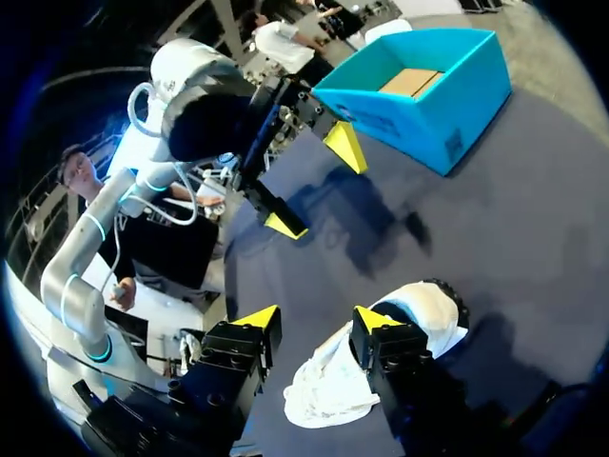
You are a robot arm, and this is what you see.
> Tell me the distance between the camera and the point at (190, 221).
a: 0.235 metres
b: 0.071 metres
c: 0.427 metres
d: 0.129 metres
c
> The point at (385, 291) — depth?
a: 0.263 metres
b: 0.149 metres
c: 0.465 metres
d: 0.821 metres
a
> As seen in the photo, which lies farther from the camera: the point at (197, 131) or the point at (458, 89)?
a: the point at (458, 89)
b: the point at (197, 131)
a
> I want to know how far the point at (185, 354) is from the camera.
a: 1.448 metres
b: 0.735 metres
a
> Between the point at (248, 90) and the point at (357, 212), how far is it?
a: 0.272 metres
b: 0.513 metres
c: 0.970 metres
a
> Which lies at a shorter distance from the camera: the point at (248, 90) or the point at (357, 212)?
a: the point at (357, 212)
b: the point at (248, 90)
b
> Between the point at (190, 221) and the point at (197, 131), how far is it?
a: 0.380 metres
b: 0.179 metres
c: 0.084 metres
a
